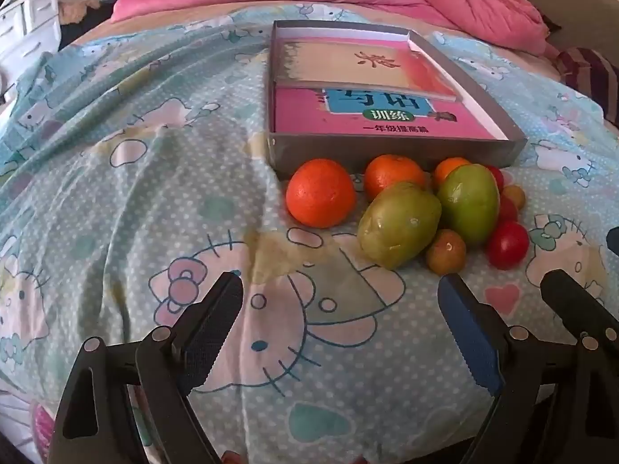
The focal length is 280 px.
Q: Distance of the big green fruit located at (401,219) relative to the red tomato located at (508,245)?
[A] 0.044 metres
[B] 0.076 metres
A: B
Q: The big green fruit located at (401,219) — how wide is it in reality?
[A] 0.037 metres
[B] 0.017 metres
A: A
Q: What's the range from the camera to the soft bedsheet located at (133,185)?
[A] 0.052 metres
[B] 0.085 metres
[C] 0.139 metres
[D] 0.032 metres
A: C
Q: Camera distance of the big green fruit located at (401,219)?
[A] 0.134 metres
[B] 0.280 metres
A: A
